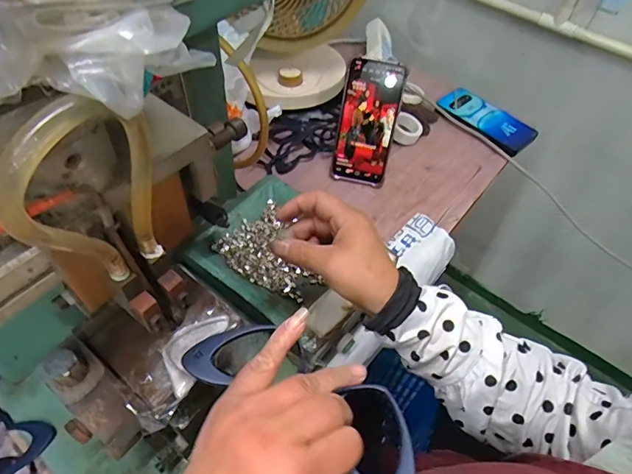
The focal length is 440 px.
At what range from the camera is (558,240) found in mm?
1043

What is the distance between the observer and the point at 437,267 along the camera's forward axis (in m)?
0.594

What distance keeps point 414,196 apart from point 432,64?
53.7 centimetres

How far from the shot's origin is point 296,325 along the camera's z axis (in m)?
0.259

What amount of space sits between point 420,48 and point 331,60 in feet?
1.187

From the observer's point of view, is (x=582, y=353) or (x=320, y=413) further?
(x=582, y=353)

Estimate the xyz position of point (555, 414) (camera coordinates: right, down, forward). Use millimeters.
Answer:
(184, 137, 341)

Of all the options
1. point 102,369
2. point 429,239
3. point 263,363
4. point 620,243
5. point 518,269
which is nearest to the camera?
point 263,363

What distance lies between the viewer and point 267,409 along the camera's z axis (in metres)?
0.234

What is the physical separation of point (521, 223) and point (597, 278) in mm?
230

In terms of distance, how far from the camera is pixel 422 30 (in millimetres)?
984

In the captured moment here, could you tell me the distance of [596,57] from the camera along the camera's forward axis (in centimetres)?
80.6

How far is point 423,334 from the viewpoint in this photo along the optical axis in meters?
0.341

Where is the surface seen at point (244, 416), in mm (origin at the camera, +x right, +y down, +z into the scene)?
(-37, 94, 231)

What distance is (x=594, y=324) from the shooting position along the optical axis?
47.79 inches

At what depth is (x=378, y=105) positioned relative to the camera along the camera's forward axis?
1.937ft

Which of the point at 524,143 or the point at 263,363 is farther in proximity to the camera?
the point at 524,143

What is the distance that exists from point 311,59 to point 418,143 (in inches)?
9.50

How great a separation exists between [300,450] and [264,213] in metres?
0.340

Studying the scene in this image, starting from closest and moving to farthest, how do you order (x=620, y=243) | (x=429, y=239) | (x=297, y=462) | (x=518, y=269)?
(x=297, y=462)
(x=429, y=239)
(x=620, y=243)
(x=518, y=269)

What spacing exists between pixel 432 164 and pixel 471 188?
0.231 feet

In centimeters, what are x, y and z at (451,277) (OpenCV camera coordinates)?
(45.1, 13.3, 147.1)

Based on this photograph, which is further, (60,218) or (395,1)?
(395,1)
